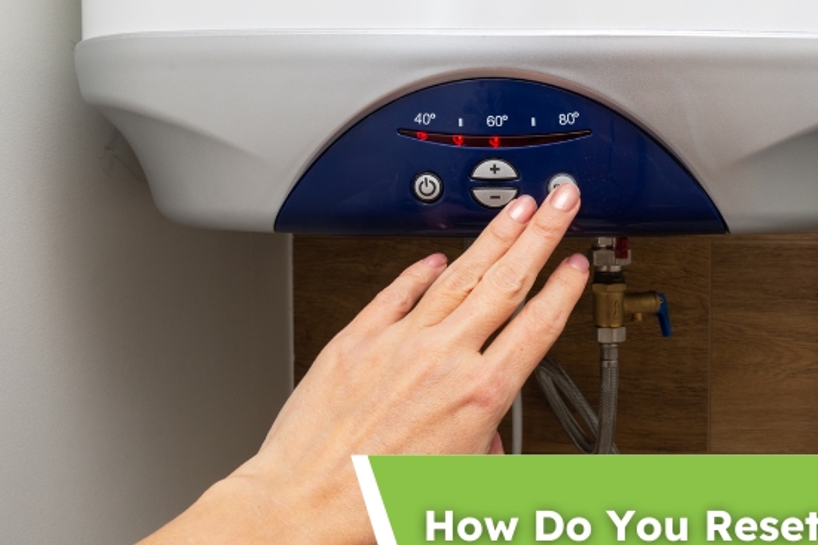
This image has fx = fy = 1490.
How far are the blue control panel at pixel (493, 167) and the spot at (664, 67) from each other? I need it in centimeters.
About 10.0 cm, straight-line.
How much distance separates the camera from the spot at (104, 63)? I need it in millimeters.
Close to 768 mm.
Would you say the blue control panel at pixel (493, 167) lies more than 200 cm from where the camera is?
No.
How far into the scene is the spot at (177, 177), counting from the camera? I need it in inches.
I'd estimate 31.4 in.
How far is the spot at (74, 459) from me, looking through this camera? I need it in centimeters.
That's 83.3 cm.
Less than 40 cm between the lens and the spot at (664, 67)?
No.
